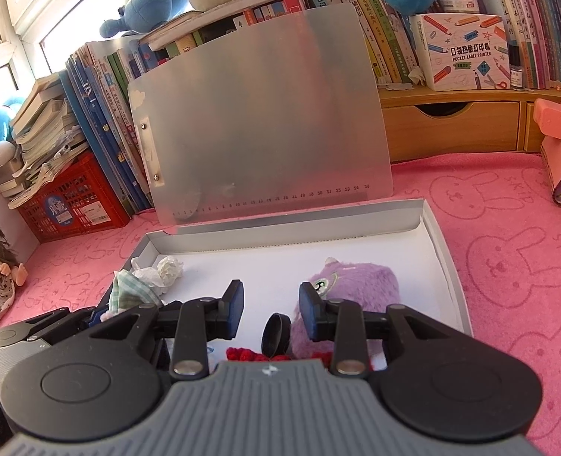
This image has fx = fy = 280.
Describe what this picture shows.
A black gripper reaches over a white bin of soft toys on a pink patterned cloth, with books and a wooden drawer unit behind it.
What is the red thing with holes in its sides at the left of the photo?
It is a plastic basket with papers and books piled in it.
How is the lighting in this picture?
Bright and fairly even
closest to cam between the spot at column 168, row 401 and the purple plush toy at pixel column 360, row 286?
The spot at column 168, row 401
